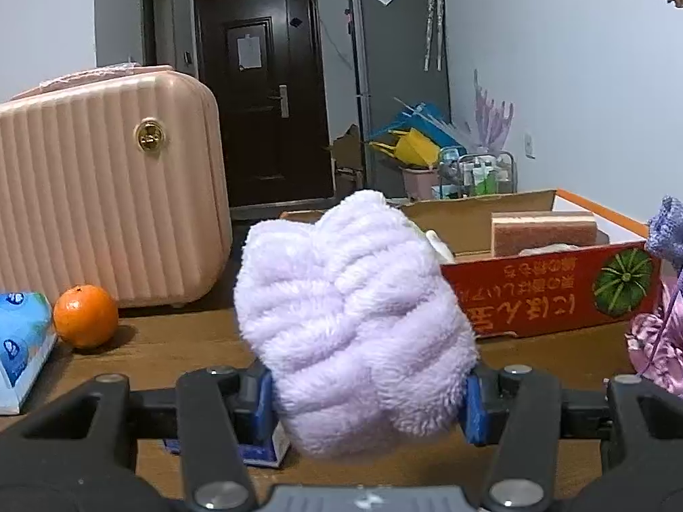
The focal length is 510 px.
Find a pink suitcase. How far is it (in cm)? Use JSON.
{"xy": [89, 179], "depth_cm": 42.9}
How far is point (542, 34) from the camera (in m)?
1.625
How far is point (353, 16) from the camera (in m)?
2.873
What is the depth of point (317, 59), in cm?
454.8
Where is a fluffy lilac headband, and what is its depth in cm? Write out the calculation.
Position in the image: (345, 304)
Endpoints: (266, 366), (446, 282)
Apparent size = sqrt((446 - 266)**2 + (366 - 282)**2) = 199 px
Actual size ~ 4.9 cm
Depth = focal length * actual size / apparent size = 510 * 4.9 / 199 = 12.6 cm
